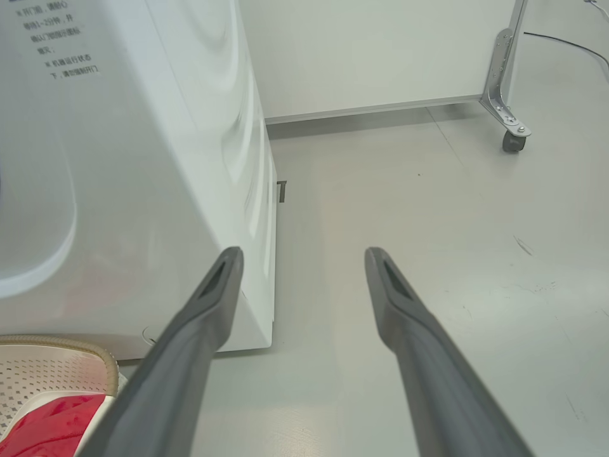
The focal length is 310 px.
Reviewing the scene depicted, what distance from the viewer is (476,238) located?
604mm

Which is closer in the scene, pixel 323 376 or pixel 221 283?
pixel 221 283

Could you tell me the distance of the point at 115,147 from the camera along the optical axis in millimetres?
211

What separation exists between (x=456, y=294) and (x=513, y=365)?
0.430 feet

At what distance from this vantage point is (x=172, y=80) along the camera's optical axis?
23.1cm

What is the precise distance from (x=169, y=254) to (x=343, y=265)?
0.367 meters

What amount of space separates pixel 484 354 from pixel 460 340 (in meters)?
0.036

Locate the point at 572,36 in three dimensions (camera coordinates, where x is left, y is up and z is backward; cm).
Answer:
(-109.6, 78.6, -132.2)

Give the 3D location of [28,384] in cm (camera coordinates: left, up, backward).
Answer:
(42.7, -24.0, -43.1)

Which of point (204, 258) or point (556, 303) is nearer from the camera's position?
point (204, 258)

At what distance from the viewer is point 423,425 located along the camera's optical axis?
0.063m

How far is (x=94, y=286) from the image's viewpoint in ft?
1.041

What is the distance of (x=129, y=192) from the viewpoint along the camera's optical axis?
23.8cm

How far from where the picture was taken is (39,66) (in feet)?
0.571

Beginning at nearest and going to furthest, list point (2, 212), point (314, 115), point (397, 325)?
1. point (397, 325)
2. point (2, 212)
3. point (314, 115)

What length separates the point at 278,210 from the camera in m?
0.726

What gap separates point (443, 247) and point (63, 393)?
2.287 feet
